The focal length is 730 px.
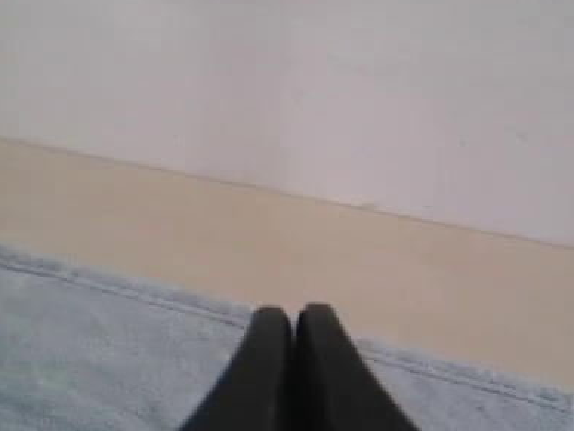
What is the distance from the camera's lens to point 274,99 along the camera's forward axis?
701 mm

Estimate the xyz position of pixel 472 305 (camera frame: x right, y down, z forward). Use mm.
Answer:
(153, 74, 605)

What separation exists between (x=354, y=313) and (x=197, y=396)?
145 mm

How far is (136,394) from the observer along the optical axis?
538mm

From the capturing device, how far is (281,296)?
24.57 inches

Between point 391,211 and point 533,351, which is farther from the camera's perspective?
point 391,211

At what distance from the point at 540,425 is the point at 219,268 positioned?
29.7 cm

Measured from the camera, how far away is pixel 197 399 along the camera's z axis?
0.531 meters

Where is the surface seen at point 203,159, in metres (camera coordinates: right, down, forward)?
(-0.090, -0.060, 0.780)

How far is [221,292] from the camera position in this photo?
2.077ft

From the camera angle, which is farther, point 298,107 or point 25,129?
point 25,129

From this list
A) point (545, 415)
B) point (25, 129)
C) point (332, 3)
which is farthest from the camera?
point (25, 129)

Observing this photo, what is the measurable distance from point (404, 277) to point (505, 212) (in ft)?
0.389

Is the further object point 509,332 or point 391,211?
point 391,211

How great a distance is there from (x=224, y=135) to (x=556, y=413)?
41.1 cm

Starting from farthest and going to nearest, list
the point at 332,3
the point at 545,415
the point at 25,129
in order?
the point at 25,129, the point at 332,3, the point at 545,415

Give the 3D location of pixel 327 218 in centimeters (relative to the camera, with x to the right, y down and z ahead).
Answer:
(4.1, 0.3, 72.8)

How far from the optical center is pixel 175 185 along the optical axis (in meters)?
0.793

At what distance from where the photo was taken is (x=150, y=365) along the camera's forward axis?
0.562 meters

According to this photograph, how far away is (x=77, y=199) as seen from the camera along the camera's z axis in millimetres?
775

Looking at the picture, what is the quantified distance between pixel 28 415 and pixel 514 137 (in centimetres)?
43.9

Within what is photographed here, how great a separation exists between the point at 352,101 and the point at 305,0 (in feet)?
0.335

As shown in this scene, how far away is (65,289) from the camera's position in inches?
25.38
